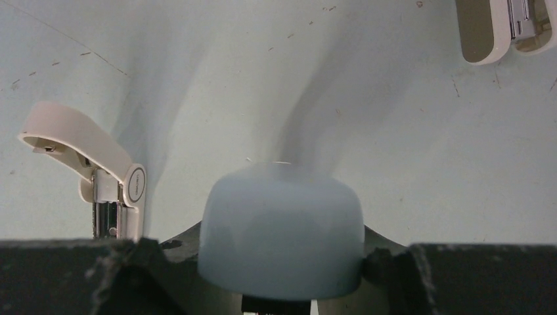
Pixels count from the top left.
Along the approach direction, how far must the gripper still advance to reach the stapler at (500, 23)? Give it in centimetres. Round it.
8 cm.
